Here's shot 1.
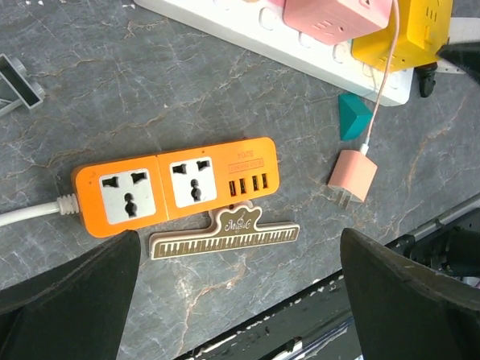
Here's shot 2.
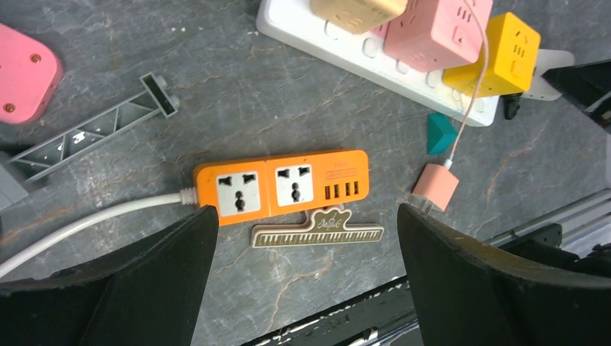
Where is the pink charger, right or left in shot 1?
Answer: right
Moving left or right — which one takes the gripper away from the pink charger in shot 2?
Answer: left
